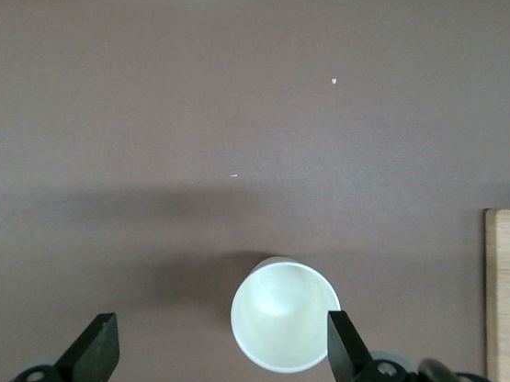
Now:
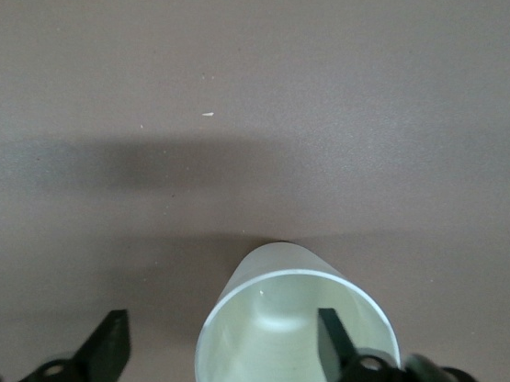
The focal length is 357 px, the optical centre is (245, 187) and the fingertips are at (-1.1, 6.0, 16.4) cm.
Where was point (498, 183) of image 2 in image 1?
[424, 218]
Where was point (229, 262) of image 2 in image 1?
[245, 269]
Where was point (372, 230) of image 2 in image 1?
[338, 250]
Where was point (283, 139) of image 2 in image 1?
[280, 191]
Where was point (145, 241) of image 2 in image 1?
[189, 255]
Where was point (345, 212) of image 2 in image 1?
[320, 238]
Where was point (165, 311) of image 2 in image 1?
[201, 302]
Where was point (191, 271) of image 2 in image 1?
[219, 275]
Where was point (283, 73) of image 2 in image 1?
[281, 151]
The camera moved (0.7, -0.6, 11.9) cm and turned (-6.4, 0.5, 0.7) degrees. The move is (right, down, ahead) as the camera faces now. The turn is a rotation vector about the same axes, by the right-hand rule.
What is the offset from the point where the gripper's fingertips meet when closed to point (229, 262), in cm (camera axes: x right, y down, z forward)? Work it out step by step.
Same point in image 1: (245, 269)
Lens distortion: small
Corrected for the turn = (245, 269) rotated by (6.4, -0.5, -0.7) degrees = (243, 228)
Shift in y = 228 - 262 = -34 px
Pixels from centre = 228 - 187 = 41 px
Depth = (focal length · move down - pixels from centre · move ahead) / shift = (357 · (-0.6) - 41 · 11.9) / (-34) = (-214.2 - 487.9) / (-34) = -702.1 / (-34) = 20.7 cm
Right of the camera = (x - centre x) · depth / focal length = (229 - 245) · 20.7 / 357 = -0.9 cm
Down from the camera = (y - centre y) · depth / focal length = (262 - 187) · 20.7 / 357 = 4.3 cm
From the fingertips = (right, down, depth) - fingertips = (-0.9, 4.3, 20.7) - (-1.1, 6.0, 16.4) = (0.2, -1.7, 4.3) cm
Would closing now pinch that exact spot? no
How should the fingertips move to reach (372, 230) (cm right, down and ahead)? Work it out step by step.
Same point in image 1: (338, 250)
Lens distortion: small
Corrected for the turn = (338, 250) rotated by (6.4, -0.5, -0.7) degrees = (334, 208)
Shift in x = 334 - 372 = -38 px
Pixels from centre = 334 - 245 = 89 px
Depth = (focal length · move right - pixels from centre · move ahead) / shift = (357 · 0.7 - 89 · 11.9) / (-38) = (249.9 - 1059.1) / (-38) = -809.2 / (-38) = 21.3 cm
Right of the camera = (x - centre x) · depth / focal length = (372 - 245) · 21.3 / 357 = 7.6 cm
Down from the camera = (y - centre y) · depth / focal length = (230 - 187) · 21.3 / 357 = 2.6 cm
From the fingertips = (right, down, depth) - fingertips = (7.6, 2.6, 21.3) - (-1.1, 6.0, 16.4) = (8.7, -3.4, 4.9) cm
Would closing now pinch that exact spot? no
